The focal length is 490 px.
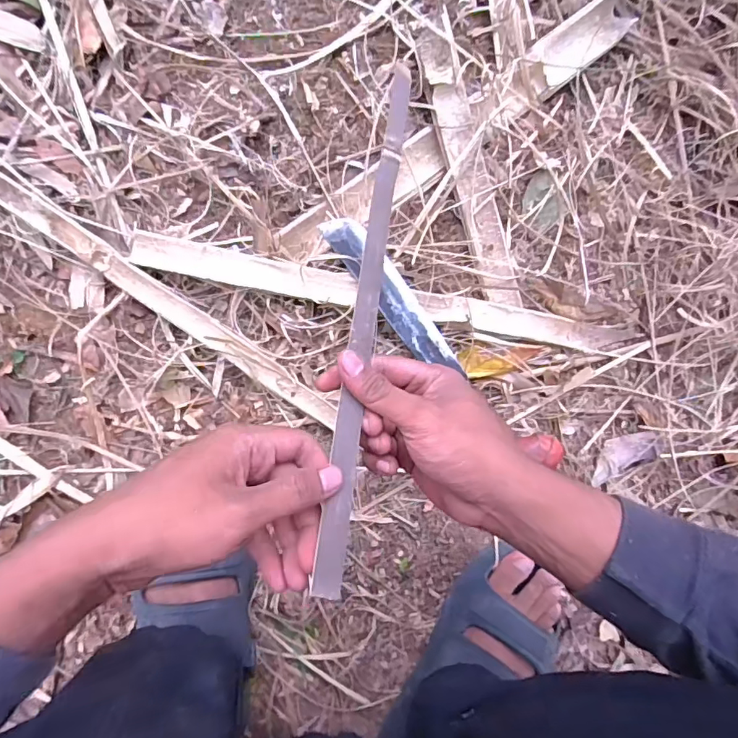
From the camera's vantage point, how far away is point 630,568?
27.2 cm

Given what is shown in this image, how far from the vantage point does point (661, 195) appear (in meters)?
0.546

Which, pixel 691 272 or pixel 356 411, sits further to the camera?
pixel 691 272

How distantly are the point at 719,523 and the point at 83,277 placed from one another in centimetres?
74.8

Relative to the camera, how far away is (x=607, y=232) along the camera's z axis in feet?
1.836

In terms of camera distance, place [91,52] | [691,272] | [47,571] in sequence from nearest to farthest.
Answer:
[47,571], [91,52], [691,272]

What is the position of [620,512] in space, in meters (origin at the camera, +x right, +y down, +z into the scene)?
(0.145, 0.082, 0.285)

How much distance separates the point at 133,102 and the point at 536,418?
536mm

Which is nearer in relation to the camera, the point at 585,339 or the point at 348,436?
the point at 348,436

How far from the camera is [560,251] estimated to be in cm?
55.7

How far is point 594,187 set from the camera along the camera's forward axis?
54.7cm

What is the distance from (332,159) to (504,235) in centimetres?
19.9

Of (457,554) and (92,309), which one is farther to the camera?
(457,554)

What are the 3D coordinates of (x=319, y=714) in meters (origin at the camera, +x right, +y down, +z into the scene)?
(-0.051, 0.357, 0.511)

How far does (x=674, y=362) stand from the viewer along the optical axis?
562mm

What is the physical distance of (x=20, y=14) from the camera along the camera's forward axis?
47.9cm

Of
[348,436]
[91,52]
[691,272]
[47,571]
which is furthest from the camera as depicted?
[691,272]

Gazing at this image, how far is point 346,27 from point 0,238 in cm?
39.9

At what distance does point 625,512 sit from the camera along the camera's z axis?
284 millimetres

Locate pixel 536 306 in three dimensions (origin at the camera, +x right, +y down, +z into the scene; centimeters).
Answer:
(18.7, -7.0, 55.2)

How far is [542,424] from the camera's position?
1.847 ft

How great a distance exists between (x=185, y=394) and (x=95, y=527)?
1.021 ft

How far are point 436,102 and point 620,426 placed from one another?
40.5 cm
